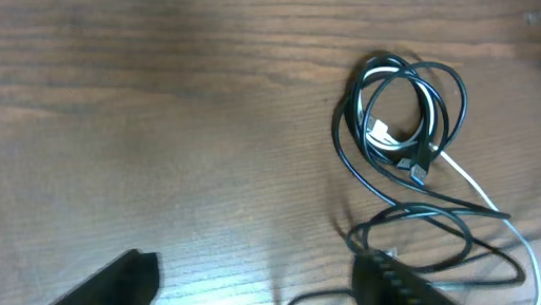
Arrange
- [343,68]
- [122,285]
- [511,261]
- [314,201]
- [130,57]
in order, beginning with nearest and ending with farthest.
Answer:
1. [122,285]
2. [130,57]
3. [314,201]
4. [343,68]
5. [511,261]

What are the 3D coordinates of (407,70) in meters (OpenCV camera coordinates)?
(0.127, -0.076, 0.321)

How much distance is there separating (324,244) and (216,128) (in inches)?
5.20

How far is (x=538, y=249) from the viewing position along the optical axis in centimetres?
35.4

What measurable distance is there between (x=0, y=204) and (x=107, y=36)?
0.143m

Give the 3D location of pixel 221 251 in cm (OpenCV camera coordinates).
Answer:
(-3.8, 7.7, 26.7)

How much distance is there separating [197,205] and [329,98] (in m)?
0.147

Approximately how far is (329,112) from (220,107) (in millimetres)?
97

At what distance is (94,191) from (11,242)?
0.062 metres

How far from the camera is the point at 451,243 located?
0.326 m

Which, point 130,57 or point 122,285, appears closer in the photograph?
point 122,285

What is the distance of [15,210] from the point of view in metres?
0.230

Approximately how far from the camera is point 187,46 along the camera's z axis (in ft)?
0.908

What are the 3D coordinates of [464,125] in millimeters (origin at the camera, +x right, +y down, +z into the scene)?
(193, -27, 346)

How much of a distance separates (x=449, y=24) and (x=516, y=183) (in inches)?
6.91

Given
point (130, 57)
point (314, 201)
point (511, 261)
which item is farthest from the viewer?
point (511, 261)

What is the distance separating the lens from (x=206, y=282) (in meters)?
0.261

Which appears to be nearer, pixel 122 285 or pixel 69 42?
pixel 122 285

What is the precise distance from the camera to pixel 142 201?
254 millimetres

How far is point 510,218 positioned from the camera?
0.349m

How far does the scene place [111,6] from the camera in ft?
0.864

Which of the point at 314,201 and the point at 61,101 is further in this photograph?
the point at 314,201

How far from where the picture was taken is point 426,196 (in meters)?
0.325
